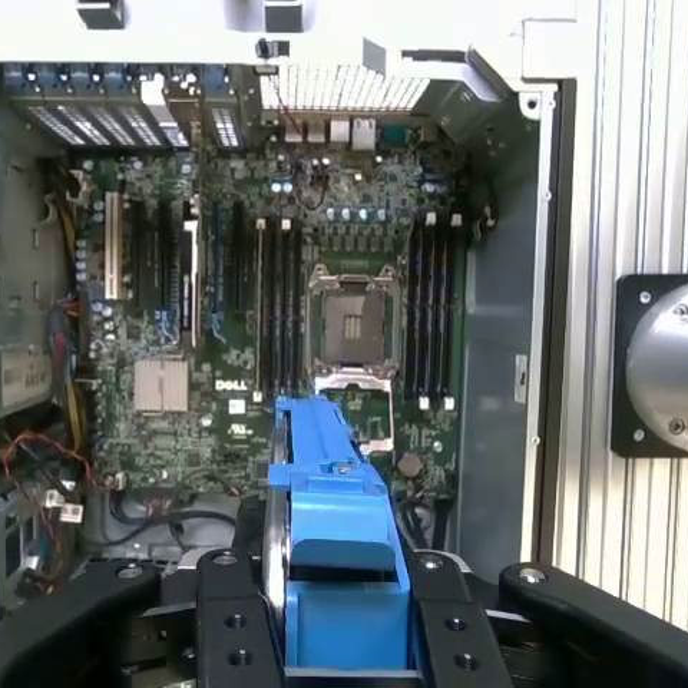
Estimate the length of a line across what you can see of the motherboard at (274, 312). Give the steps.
Physical size ≈ 31.2 cm
Edge pixels: (86, 312), (462, 312)
Size in the image = 462 - 86 = 376 px
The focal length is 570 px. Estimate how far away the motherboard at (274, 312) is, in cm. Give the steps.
Distance = focal length × physical size / size in the image = 570 × 31.2 / 376 = 47.3 cm
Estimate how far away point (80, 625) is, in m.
0.093
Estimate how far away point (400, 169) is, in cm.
46.2
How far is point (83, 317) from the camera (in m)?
0.463
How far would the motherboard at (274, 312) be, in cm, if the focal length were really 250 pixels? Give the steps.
Distance = focal length × physical size / size in the image = 250 × 31.2 / 376 = 20.7 cm
